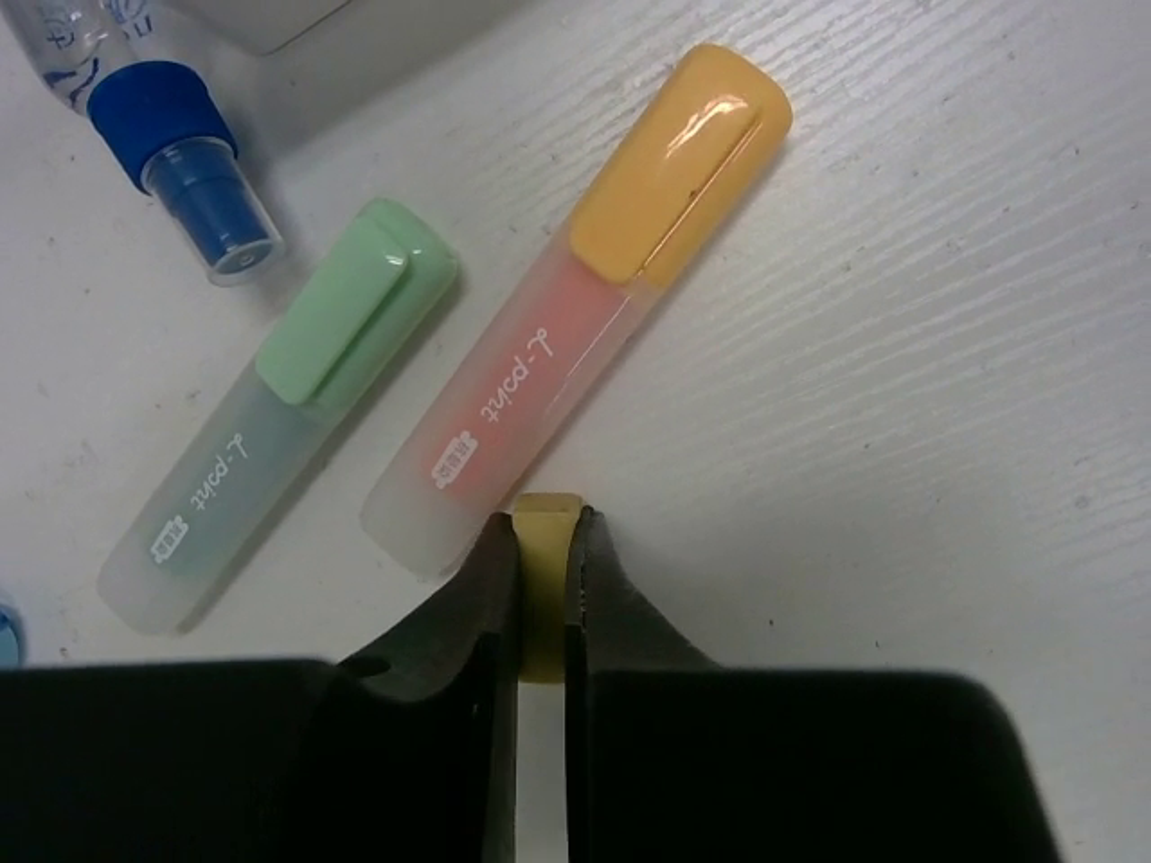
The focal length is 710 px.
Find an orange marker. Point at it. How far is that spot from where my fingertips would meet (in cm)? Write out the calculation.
Where the fingertips would meet: at (554, 528), depth ≈ 14.9 cm
Orange marker: at (716, 121), depth ≈ 12.5 cm
Ahead = object depth − fingertip depth = 12.5 − 14.9 = -2.4 cm
Right of the fingertips ≈ 3.0 cm
Down from the fingertips ≈ -7.5 cm
Distance = √(ahead² + right² + down²) = √((-2.4)² + 3.0² + (-7.5)²) = 8.4 cm
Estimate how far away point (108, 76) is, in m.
0.134
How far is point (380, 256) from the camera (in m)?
0.138
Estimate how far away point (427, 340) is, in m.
0.153
